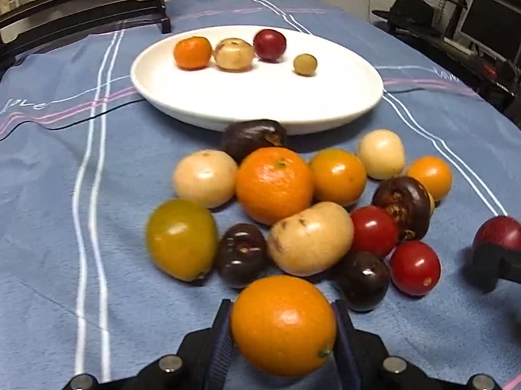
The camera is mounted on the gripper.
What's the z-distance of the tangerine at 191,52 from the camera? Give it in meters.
The camera is 0.279 meters from the tangerine at 191,52.
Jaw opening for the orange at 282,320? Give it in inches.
It's about 1.4 inches across.
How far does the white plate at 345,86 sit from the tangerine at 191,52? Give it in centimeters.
It comes to 17.2 centimeters.
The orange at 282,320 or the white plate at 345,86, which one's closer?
The orange sits closer.
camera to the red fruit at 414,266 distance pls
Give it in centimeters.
The depth is 15.1 centimeters.
